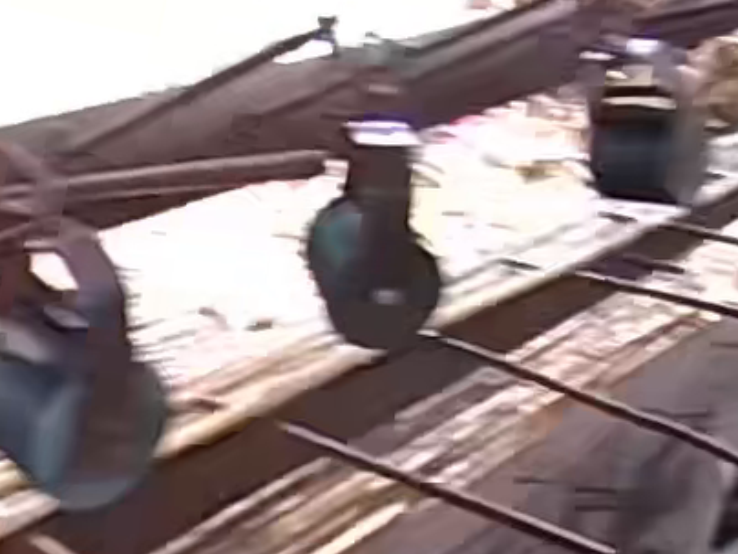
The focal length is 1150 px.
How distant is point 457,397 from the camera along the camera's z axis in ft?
3.806

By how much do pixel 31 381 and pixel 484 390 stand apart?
2.843 feet

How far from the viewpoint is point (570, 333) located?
49.35 inches

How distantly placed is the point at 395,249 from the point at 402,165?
0.030 metres

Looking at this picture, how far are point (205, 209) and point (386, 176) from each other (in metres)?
0.666

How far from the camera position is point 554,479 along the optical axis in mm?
849

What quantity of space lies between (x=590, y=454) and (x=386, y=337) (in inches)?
23.12

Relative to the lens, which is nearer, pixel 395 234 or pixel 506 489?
pixel 395 234

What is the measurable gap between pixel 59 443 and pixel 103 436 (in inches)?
0.58

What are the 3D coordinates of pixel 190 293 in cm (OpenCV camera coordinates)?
(-16.3, 1.5, 105.3)

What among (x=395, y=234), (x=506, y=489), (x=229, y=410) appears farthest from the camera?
(x=506, y=489)

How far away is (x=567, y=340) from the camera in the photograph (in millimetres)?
1259

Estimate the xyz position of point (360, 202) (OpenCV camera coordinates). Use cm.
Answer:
(-0.3, -2.7, 41.2)

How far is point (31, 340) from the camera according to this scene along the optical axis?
322mm

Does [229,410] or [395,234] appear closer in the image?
[395,234]

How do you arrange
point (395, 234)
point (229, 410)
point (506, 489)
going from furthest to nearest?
point (506, 489) > point (229, 410) > point (395, 234)

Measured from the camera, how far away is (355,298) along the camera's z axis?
0.418 meters

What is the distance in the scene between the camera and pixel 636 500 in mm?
891

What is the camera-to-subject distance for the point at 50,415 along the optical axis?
1.020 feet

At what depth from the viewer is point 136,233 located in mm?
1052

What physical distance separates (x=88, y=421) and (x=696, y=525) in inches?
33.74

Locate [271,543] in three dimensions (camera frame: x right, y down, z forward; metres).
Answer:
(-0.082, 0.223, 0.971)

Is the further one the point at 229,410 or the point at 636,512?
the point at 636,512
